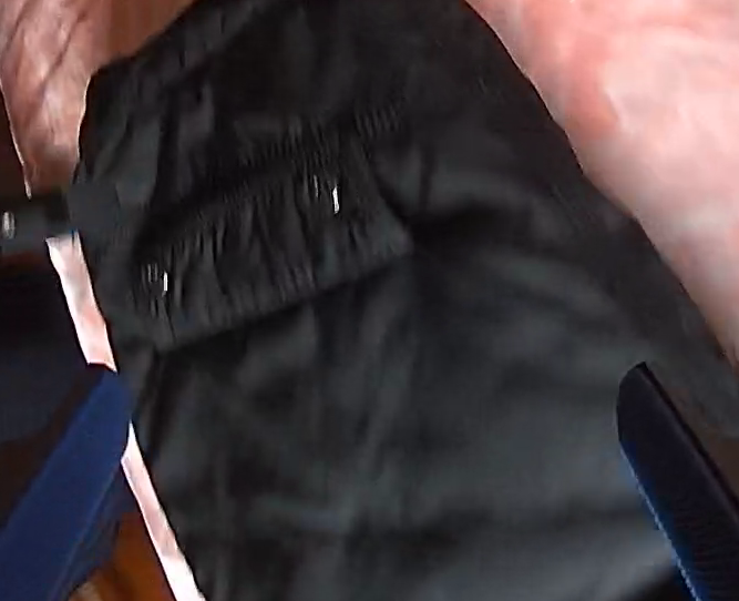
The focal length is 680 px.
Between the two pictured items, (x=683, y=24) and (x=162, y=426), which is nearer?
(x=683, y=24)

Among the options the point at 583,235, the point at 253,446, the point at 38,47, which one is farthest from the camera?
the point at 38,47

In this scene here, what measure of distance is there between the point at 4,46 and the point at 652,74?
35.8 cm

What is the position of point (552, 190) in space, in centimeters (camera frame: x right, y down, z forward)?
(5.4, -3.2, 19.6)

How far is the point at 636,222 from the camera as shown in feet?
0.656

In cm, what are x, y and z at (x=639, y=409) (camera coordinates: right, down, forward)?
(4.4, 1.9, 10.5)

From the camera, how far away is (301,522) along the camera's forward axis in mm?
236

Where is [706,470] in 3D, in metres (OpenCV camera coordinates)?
(0.045, 0.025, 0.083)

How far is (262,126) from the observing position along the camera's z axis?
22.2 cm

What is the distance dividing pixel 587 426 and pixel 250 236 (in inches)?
4.91

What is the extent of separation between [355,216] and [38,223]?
0.105 metres

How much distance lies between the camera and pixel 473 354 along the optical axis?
0.198 meters

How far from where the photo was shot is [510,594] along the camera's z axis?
0.208m

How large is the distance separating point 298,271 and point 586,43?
12.8 centimetres

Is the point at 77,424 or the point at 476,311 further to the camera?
the point at 476,311

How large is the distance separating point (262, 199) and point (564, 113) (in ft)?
0.359

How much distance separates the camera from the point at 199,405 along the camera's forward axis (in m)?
0.251

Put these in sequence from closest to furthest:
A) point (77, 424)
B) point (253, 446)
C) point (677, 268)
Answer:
point (77, 424), point (677, 268), point (253, 446)

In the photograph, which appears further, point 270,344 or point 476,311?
point 270,344

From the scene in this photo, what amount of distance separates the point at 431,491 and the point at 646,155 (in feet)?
0.435

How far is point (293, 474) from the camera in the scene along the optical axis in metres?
0.235

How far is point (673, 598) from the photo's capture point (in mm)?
183

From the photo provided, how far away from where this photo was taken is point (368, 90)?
205mm
